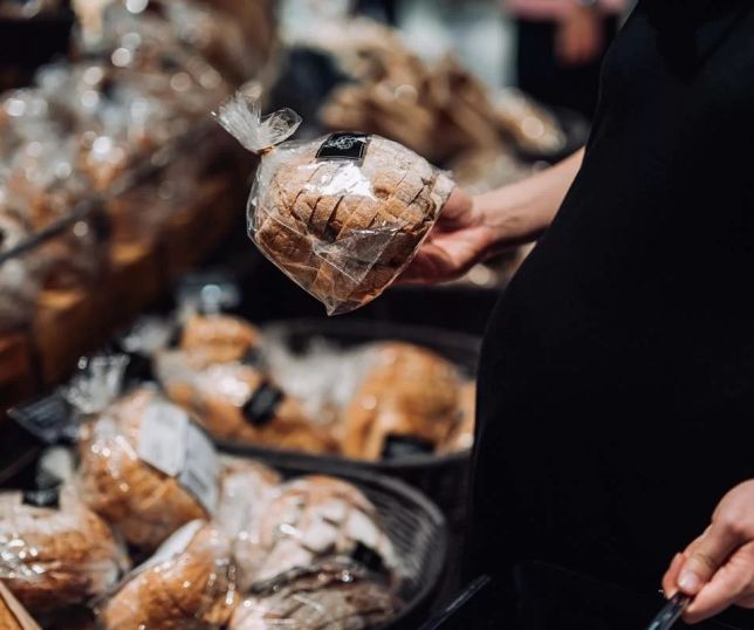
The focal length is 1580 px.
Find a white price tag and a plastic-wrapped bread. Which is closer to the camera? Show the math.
White price tag: pixel (201, 468), depth: about 171.9 cm
Plastic-wrapped bread: pixel (336, 205), depth: about 137.2 cm
Comparison: 137.2 < 171.9
Closer to the camera: plastic-wrapped bread
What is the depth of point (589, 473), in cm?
143.6
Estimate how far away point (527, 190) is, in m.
1.600
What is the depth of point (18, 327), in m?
1.899
